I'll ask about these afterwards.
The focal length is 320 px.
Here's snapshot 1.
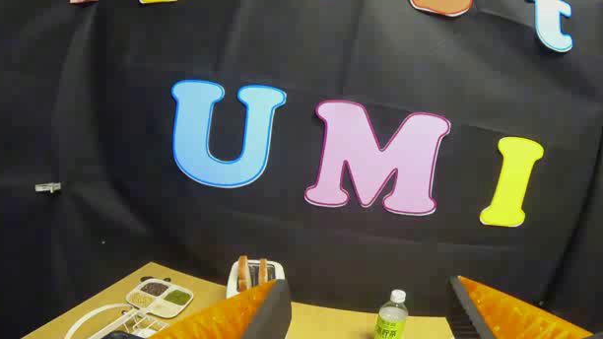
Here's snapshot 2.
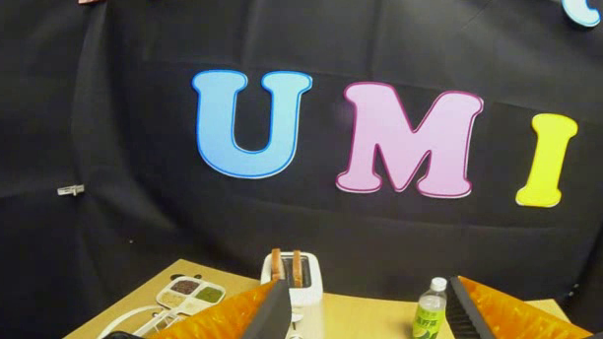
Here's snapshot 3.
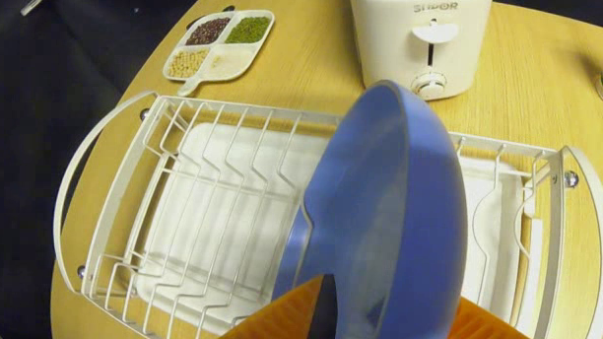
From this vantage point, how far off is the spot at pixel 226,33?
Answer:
0.460m
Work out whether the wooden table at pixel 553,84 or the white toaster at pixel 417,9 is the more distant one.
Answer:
the wooden table
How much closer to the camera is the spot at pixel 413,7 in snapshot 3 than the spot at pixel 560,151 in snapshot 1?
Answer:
0.542m
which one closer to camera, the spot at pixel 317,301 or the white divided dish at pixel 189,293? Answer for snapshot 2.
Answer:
the spot at pixel 317,301
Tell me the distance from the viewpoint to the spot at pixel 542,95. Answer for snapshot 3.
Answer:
0.299m
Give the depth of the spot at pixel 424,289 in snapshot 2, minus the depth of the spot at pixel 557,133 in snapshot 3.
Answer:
0.553m
